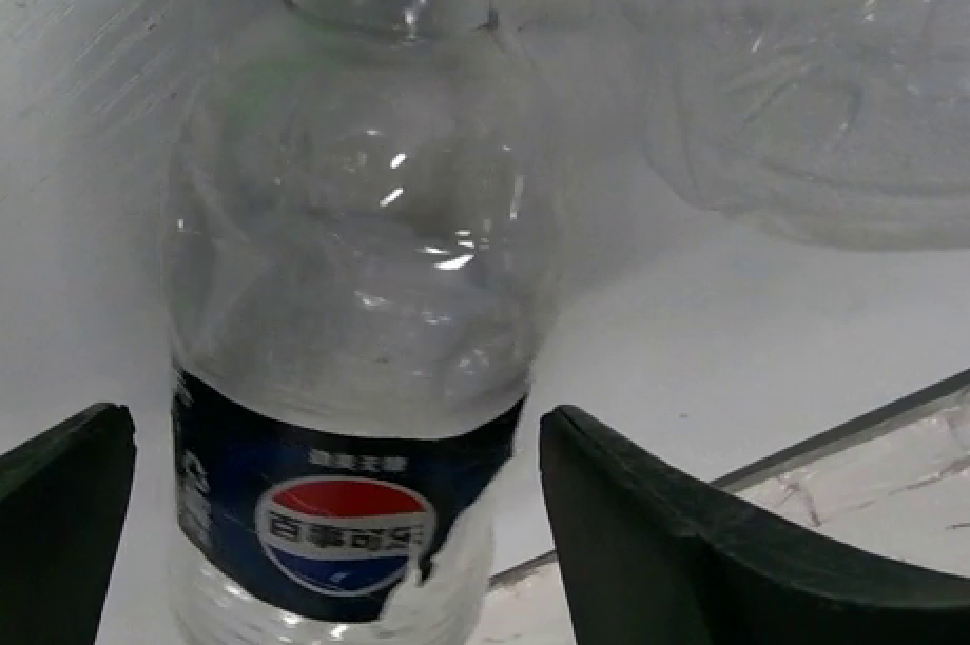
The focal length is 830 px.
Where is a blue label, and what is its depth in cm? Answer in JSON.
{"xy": [317, 521], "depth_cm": 11.2}
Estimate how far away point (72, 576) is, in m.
0.117
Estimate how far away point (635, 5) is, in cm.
12.6
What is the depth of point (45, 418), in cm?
18.2
